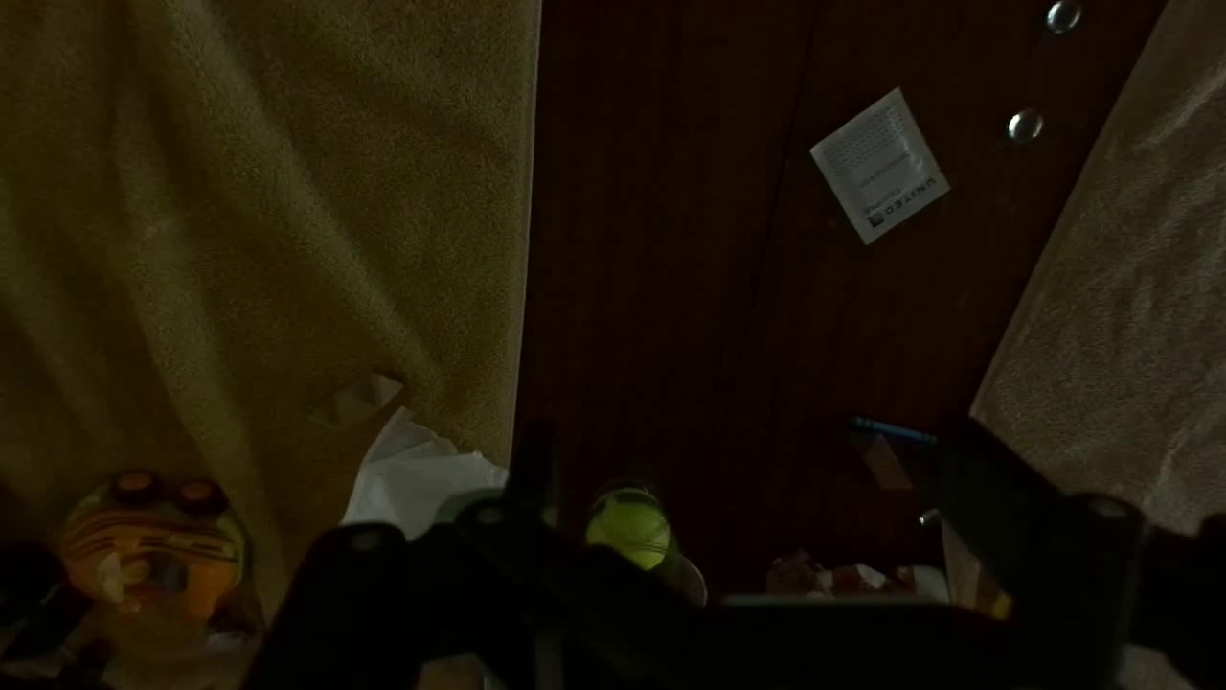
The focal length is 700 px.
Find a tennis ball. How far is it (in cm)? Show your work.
Location: (627, 525)
Opposite edges: (598, 509), (670, 543)
Span in the image = sqrt((670 - 598)^2 + (543 - 509)^2) = 80 px
Physical span: about 5.7 cm
Depth = focal length * physical span / span in the image = 700 * 5.7 / 80 = 49.9 cm
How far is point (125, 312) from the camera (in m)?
0.452
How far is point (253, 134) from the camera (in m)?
0.410
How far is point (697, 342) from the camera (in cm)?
51.1
